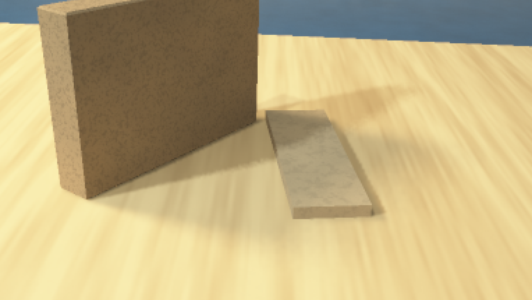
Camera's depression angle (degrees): 25°
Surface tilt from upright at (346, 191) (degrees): 90°
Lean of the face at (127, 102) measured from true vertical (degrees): 0°
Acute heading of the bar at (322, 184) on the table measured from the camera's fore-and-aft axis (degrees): 7°
